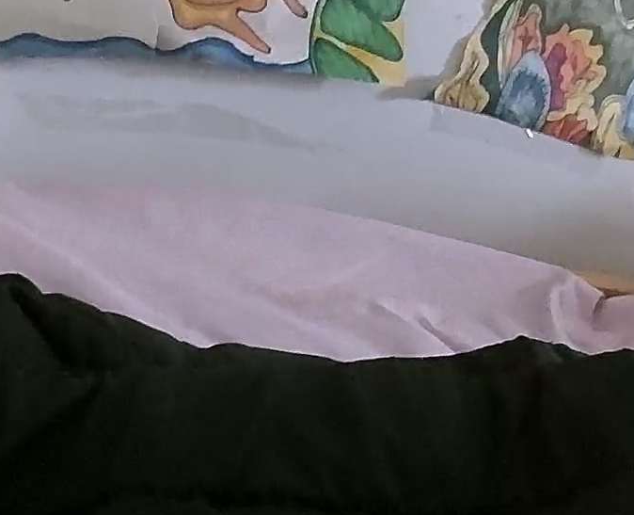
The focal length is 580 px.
| sensor-to-spot at (293, 191) distance | 15 inches |
| the spot at (356, 202) z-depth | 15 inches |
| depth reading for the spot at (111, 242) | 9 inches |
